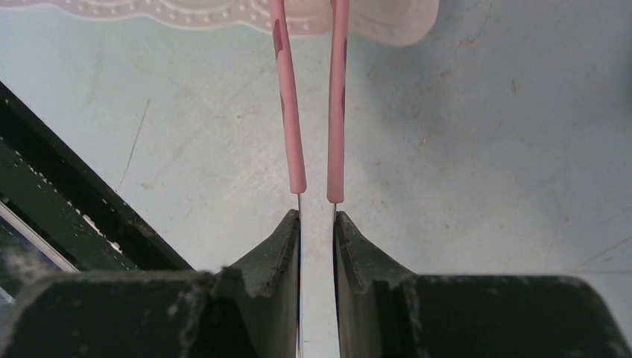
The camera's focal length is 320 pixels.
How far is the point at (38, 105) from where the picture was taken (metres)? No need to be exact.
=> Depth: 0.22 metres.
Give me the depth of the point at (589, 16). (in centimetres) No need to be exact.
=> The camera is 16 centimetres from the point at (589, 16).
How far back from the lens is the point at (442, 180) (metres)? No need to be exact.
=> Estimated at 0.20 metres.
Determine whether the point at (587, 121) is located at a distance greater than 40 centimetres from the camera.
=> Nope
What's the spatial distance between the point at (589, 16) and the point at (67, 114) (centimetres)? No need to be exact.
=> Around 31 centimetres.
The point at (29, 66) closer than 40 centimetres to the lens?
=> Yep
